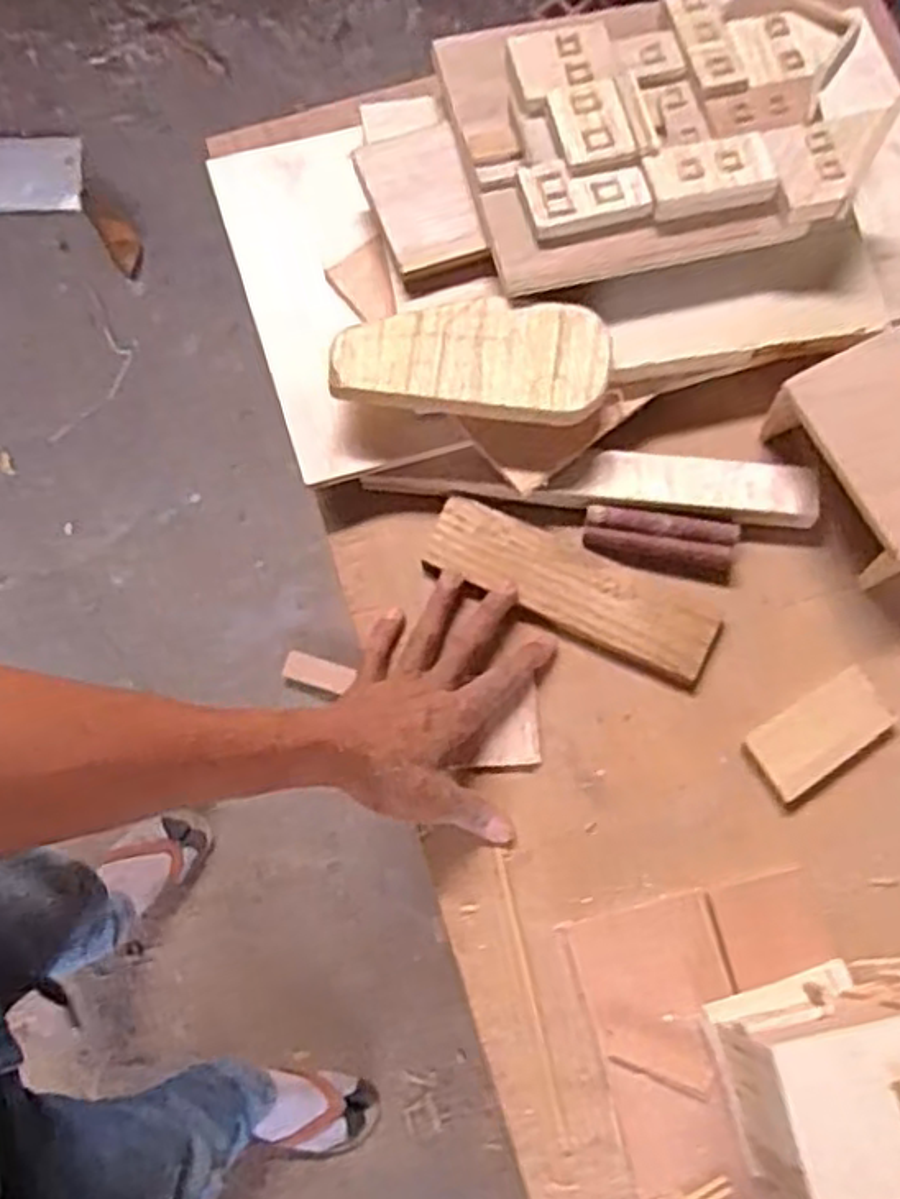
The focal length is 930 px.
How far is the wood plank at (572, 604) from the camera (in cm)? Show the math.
Edges: (434, 524), (710, 655)
Physical size ~ 19.6 cm
Apparent size = sqrt((710 - 434)**2 + (655 - 524)**2) = 306 px
Distance = focal length * physical size / apparent size = 930 * 19.6 / 306 = 59.6 cm
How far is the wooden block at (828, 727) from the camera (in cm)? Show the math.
Edges: (761, 775), (878, 693)
Physical size ~ 8.9 cm
Apparent size = sqrt((878 - 761)**2 + (775 - 693)**2) = 143 px
Distance = focal length * physical size / apparent size = 930 * 8.9 / 143 = 57.9 cm
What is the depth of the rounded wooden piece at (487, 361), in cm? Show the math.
Edges: (331, 343), (611, 370)
Physical size ~ 17.7 cm
Apparent size = sqrt((611 - 331)**2 + (370 - 343)**2) = 281 px
Distance = focal length * physical size / apparent size = 930 * 17.7 / 281 = 58.6 cm
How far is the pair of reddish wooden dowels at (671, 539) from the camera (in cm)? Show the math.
Edges: (583, 523), (734, 554)
Physical size ~ 10.1 cm
Apparent size = sqrt((734 - 583)**2 + (554 - 523)**2) = 154 px
Distance = focal length * physical size / apparent size = 930 * 10.1 / 154 = 61.0 cm
